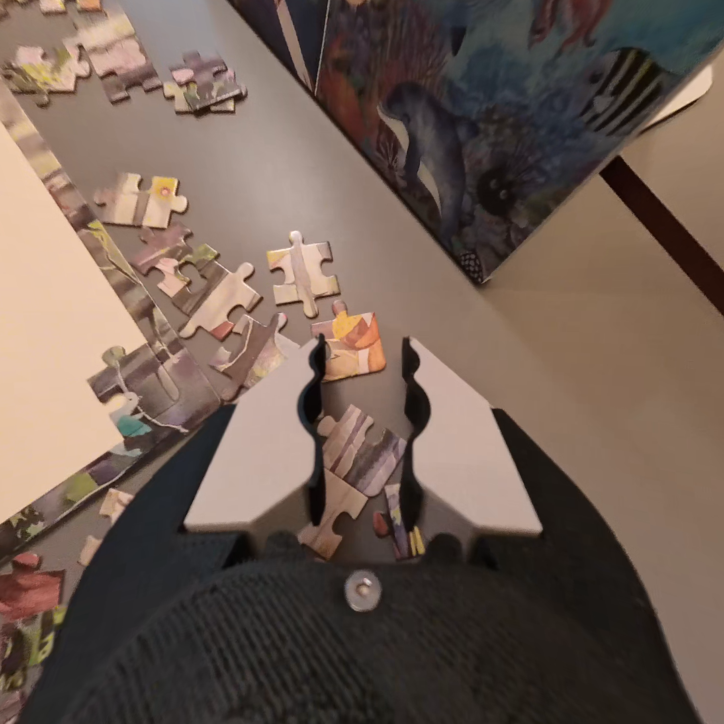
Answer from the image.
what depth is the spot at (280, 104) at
19.7 cm
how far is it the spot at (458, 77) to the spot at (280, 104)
11.7 cm
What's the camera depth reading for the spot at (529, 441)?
8.1 cm
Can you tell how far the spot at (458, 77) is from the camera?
13.2 cm
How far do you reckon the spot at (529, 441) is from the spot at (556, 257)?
14.4 cm
